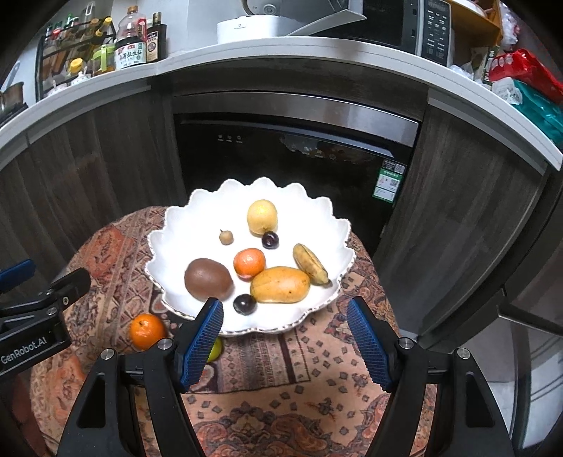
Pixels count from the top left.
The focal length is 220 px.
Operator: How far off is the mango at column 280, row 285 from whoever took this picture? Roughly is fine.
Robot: 0.26 m.
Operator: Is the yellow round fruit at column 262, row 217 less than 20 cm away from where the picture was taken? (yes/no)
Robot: No.
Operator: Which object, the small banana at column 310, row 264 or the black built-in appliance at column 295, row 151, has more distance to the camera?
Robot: The black built-in appliance.
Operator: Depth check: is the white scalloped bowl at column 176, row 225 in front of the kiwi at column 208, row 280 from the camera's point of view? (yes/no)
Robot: No.
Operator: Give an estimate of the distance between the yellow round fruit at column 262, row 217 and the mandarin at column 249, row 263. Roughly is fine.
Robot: 0.09 m.
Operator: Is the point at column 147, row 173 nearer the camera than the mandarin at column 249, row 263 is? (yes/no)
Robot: No.
